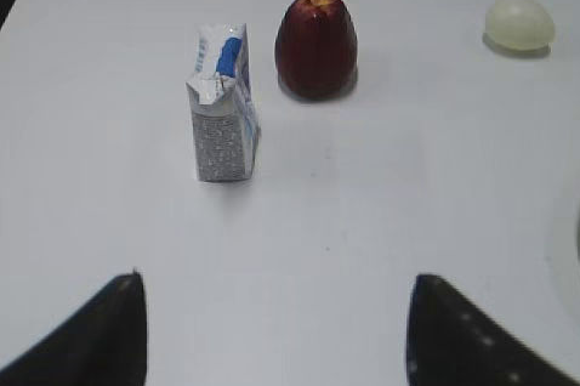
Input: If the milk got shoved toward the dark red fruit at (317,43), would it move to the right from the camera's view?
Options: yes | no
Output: yes
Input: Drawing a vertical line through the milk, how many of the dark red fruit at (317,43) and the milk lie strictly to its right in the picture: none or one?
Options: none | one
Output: one
